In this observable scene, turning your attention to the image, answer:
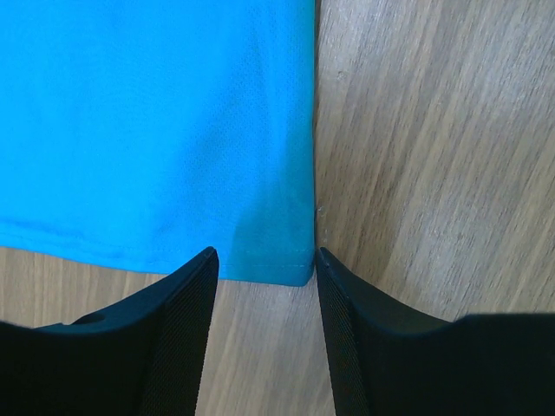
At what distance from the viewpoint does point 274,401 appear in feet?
0.613

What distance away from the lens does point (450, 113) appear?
0.134 metres

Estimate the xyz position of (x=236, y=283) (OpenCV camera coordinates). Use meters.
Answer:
(-0.023, 0.037, 0.178)

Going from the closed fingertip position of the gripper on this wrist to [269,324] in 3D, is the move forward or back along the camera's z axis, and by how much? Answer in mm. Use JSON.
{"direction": "forward", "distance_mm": 28}

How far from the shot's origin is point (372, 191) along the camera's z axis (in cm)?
14.8

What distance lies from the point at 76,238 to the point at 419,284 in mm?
189

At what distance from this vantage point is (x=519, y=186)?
132 millimetres

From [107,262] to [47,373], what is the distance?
167 millimetres

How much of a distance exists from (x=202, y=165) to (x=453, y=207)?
0.115 m

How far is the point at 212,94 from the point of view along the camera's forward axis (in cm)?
15.6

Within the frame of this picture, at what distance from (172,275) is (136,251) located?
0.091 m

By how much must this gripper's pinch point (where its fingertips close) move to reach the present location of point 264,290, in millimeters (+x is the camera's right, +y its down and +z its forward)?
(-2, 21, 25)

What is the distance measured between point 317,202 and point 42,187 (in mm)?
162

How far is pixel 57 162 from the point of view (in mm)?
190

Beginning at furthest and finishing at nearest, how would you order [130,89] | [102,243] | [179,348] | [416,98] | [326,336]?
[102,243], [130,89], [416,98], [326,336], [179,348]

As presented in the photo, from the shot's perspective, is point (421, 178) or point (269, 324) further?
point (269, 324)

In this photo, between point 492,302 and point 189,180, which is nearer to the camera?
point 492,302

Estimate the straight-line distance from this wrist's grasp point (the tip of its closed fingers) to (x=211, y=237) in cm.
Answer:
3.7

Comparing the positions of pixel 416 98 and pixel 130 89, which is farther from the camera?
pixel 130 89

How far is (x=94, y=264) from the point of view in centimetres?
20.0

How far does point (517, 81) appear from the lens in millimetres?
126

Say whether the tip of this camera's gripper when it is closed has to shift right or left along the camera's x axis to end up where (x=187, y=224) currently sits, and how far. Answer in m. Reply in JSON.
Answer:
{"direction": "left", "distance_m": 0.041}

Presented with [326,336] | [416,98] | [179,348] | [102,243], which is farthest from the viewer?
[102,243]

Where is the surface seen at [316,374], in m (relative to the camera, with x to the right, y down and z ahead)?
(0.019, 0.085, 0.176)

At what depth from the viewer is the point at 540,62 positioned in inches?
4.82

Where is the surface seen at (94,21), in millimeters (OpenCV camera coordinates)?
(-91, -94, 165)
